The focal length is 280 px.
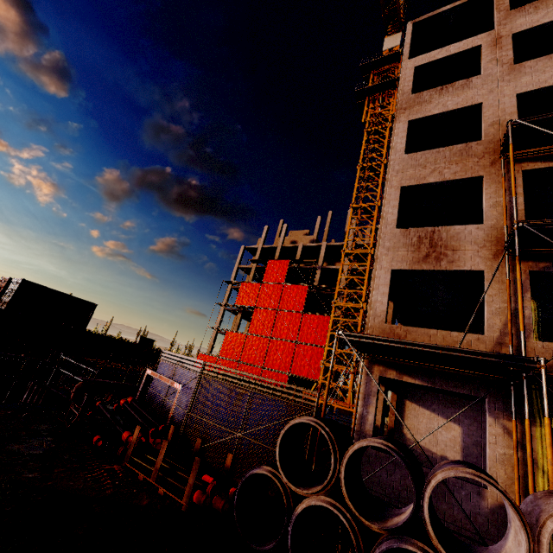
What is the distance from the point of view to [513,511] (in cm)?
357

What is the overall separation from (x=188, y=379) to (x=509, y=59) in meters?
18.7

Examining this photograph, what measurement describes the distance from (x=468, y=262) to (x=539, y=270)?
1.81 metres

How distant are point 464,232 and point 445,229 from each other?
0.61 m

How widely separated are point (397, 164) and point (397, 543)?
42.7 feet

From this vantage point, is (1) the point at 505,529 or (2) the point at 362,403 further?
(2) the point at 362,403

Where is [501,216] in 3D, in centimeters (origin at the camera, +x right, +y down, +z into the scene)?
(782, -209, 960)

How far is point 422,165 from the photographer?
39.3 feet

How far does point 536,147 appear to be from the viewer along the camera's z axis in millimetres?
9656

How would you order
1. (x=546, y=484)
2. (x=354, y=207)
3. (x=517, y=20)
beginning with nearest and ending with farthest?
(x=546, y=484)
(x=517, y=20)
(x=354, y=207)

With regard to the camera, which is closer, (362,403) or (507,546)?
(507,546)

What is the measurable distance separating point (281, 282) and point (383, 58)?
29.7 meters

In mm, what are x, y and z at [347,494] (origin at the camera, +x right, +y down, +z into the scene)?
(1168, 3575, 4531)

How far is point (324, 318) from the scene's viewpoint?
115 ft

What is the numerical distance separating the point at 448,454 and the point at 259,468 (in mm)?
13131

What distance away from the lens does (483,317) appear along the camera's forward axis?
14.1 m

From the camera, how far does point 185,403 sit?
29.1 feet

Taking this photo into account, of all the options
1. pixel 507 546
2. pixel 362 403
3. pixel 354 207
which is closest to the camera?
pixel 507 546

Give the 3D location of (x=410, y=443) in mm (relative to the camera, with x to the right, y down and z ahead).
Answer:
(7061, 8787, 14531)

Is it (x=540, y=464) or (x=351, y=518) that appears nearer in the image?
(x=351, y=518)

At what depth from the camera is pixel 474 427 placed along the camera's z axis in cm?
1362

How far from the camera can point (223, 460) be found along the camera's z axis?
23.9 ft

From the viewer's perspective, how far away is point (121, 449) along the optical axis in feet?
22.5
